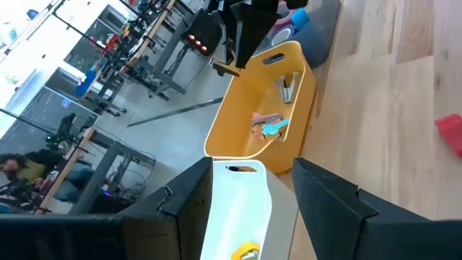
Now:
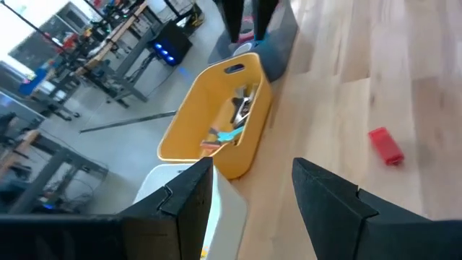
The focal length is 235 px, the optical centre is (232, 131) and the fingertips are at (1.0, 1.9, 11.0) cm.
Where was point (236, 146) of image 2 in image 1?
[282, 141]
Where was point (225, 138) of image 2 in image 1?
[269, 131]
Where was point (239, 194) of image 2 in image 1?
[289, 189]
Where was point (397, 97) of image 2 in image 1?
out of view
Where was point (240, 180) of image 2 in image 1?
[288, 174]
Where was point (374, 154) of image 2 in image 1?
[442, 145]
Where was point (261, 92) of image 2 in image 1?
[305, 81]
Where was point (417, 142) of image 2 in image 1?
out of view
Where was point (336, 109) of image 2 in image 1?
[392, 94]
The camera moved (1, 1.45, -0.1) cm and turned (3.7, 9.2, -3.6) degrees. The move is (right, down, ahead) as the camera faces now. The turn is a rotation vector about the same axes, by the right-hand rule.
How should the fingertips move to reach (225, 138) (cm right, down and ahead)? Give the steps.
Match in image 1: (269, 131)
Lens distortion: small
Corrected for the turn = (269, 131) rotated by (-3.7, -9.2, 3.6) degrees = (230, 147)
Shift in y = 147 - 138 = 9 px, too small to triangulate
Depth by eye ≈ 35.2 cm
Right of the camera ≈ -1.0 cm
Down from the camera ≈ 0.9 cm
From the fingertips = (right, down, depth) - fingertips = (-1.0, 0.9, 35.2) - (1.0, 1.9, 11.0) = (-2.0, -1.0, 24.2) cm
Between the fingers? no
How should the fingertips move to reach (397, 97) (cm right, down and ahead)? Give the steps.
Match in image 1: out of view, so can't triangulate
Depth by eye ≈ 27.4 cm
Right of the camera ≈ 19.5 cm
Down from the camera ≈ -4.0 cm
From the fingertips = (right, down, depth) - fingertips = (19.5, -4.0, 27.4) - (1.0, 1.9, 11.0) = (18.5, -5.9, 16.4) cm
Between the fingers? no
